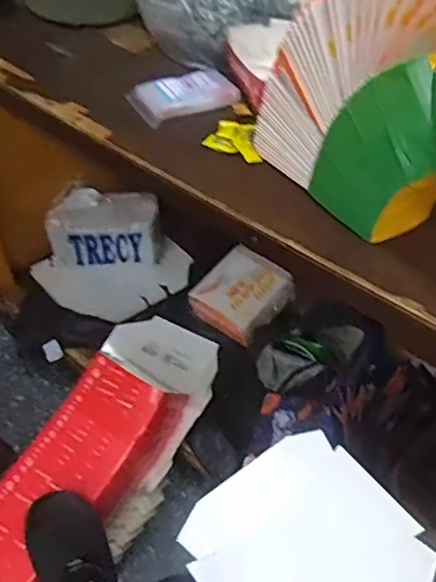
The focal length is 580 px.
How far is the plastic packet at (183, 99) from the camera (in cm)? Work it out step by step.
Opposite edges: (134, 109), (230, 81)
Actual size ≈ 14.4 cm
Size in pixels = √((230 - 134)² + (109 - 81)²) = 100 px
Distance = focal length · actual size / size in pixels = 580 · 14.4 / 100 = 83.5 cm
